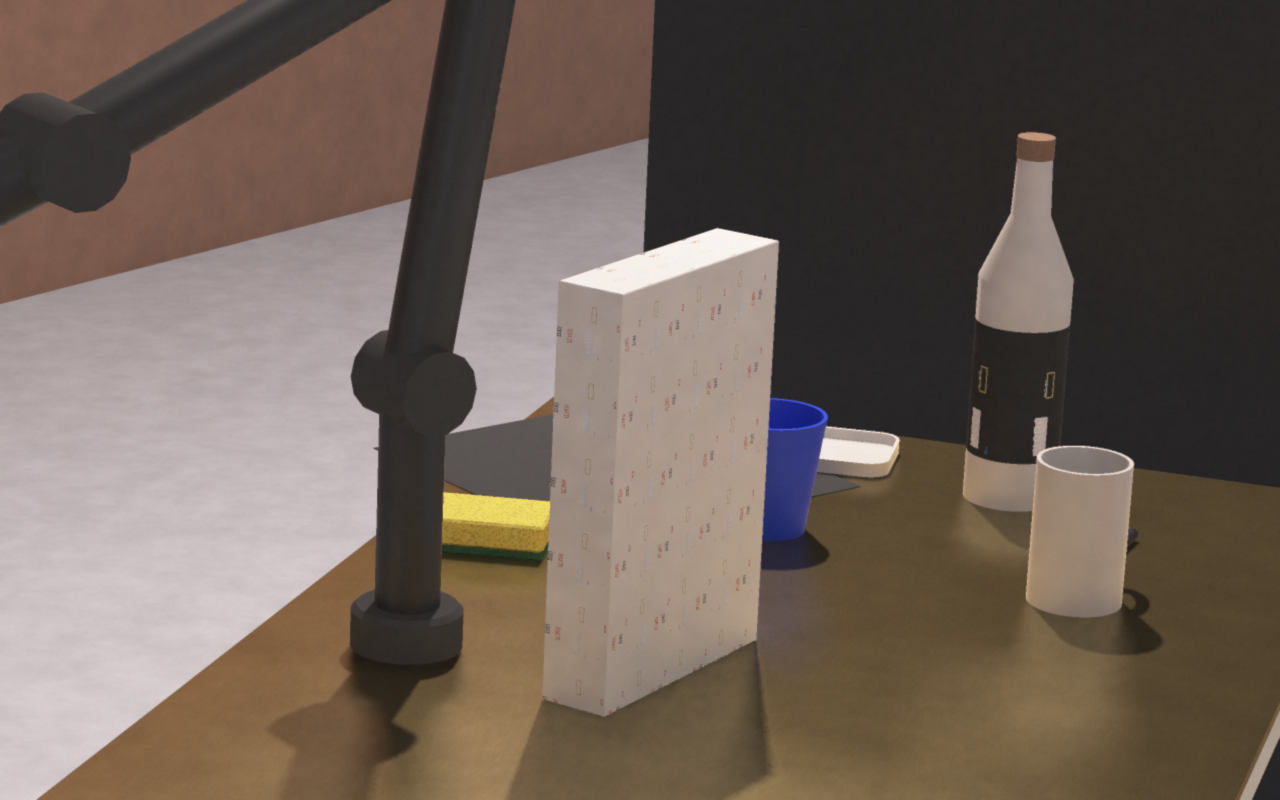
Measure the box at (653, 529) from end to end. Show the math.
Physical span ≈ 31.2 cm
Edge pixels: (644, 695), (669, 244)
Apparent span = √((669 - 644)² + (695 - 244)²) = 452 px
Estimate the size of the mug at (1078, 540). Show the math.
Physical span ≈ 13.2 cm
Edge pixels: (1072, 616), (1086, 446)
Apparent span = √((1086 - 1072)² + (616 - 446)²) = 171 px
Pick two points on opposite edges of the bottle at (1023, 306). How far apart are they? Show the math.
Physical span ≈ 30.7 cm
Edge pixels: (1007, 510), (1037, 133)
Apparent span = √((1037 - 1007)² + (510 - 133)²) = 378 px
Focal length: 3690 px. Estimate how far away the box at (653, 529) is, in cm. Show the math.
Depth = focal length · physical span / apparent span = 3690 · 31.2 / 452 = 254.7 cm
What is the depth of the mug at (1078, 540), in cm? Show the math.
Depth = focal length · physical span / apparent span = 3690 · 13.2 / 171 = 284.8 cm
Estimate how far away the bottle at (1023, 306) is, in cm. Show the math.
Depth = focal length · physical span / apparent span = 3690 · 30.7 / 378 = 299.7 cm
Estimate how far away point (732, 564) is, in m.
2.62
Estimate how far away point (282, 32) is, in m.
2.33
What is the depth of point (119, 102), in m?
2.23
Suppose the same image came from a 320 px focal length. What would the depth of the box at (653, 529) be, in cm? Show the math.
Depth = focal length · physical span / apparent span = 320 · 31.2 / 452 = 22.1 cm
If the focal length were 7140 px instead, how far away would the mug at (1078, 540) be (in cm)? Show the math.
Depth = focal length · physical span / apparent span = 7140 · 13.2 / 171 = 551.2 cm
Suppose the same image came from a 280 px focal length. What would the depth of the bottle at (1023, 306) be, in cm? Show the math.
Depth = focal length · physical span / apparent span = 280 · 30.7 / 378 = 22.7 cm
